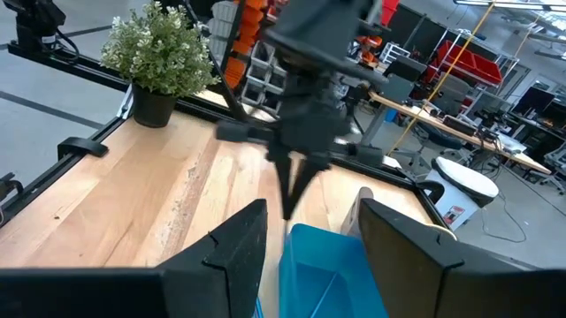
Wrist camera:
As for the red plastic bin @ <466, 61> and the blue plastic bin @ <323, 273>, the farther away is the red plastic bin.
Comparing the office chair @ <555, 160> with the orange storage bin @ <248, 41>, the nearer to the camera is the orange storage bin.
